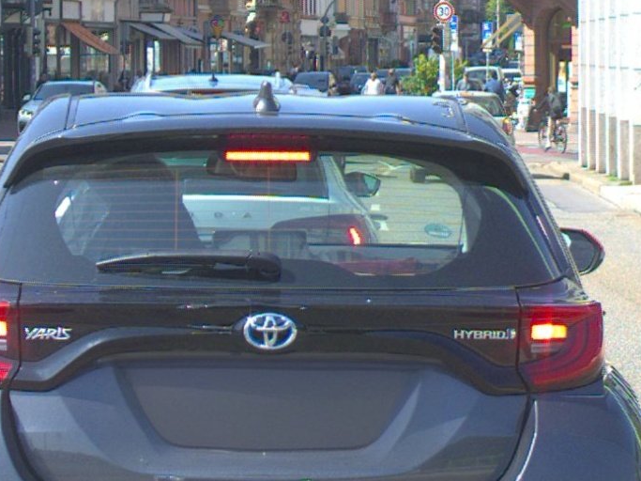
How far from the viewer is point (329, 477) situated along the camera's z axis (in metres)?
6.68

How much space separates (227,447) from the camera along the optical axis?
6.78 m

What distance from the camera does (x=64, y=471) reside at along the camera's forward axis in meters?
6.70

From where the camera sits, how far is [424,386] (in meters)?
6.73

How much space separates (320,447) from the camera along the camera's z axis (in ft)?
22.1

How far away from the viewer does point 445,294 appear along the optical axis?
6.62 meters
